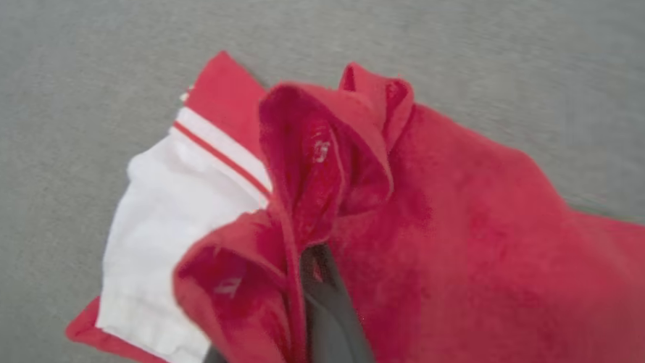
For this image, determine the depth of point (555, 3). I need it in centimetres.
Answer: 21.9
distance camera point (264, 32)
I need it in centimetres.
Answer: 22.3
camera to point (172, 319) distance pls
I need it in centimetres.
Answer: 16.8
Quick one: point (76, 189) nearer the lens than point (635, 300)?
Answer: No
